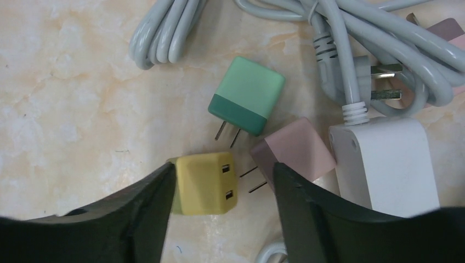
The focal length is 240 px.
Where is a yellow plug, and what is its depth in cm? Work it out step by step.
Pixel: (205, 196)
Endpoints: (201, 154), (206, 214)
Apparent size = sqrt((206 - 201)^2 + (214 - 154)^2) = 60 px
Real size: about 3.9 cm
Depth = focal length * real size / apparent size = 240 * 3.9 / 60 = 15.6 cm
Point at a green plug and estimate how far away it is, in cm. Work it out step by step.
Pixel: (246, 96)
Endpoints: (216, 91), (268, 116)
Apparent size = sqrt((268 - 216)^2 + (116 - 91)^2) = 58 px
Real size: about 4.0 cm
Depth = focal length * real size / apparent size = 240 * 4.0 / 58 = 16.6 cm
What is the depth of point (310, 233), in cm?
8.3
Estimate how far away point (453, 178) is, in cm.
16.5
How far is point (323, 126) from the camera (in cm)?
17.9
